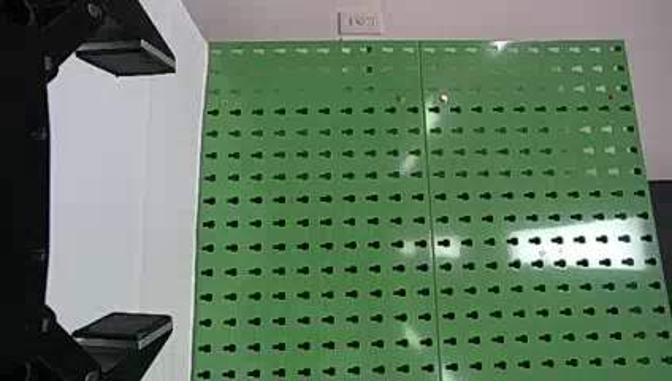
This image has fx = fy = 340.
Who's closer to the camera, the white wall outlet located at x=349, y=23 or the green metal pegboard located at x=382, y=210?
The green metal pegboard.
